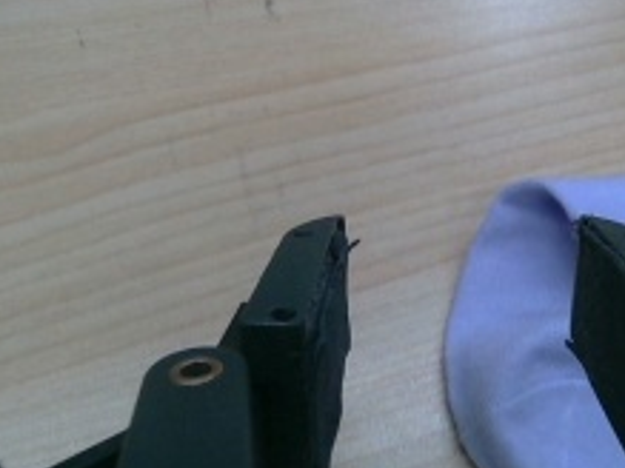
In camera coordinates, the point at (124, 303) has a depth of 17 cm.
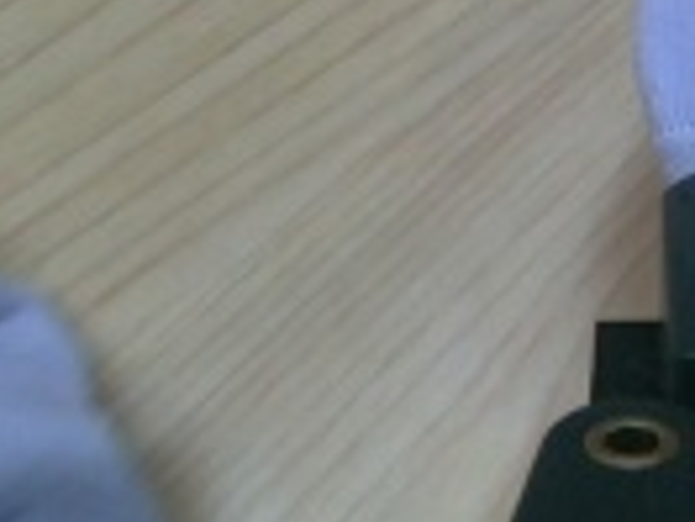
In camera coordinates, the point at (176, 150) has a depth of 16 cm.
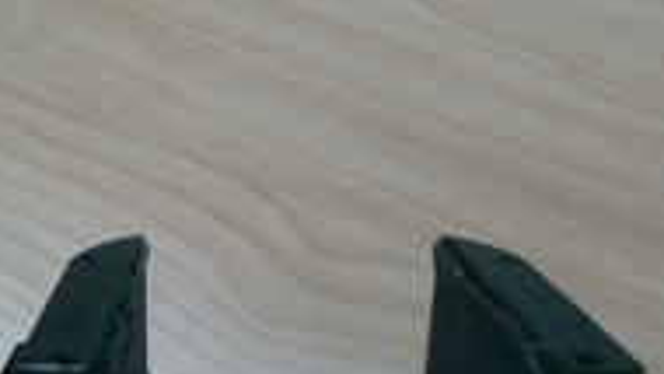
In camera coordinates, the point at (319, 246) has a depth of 21 cm.
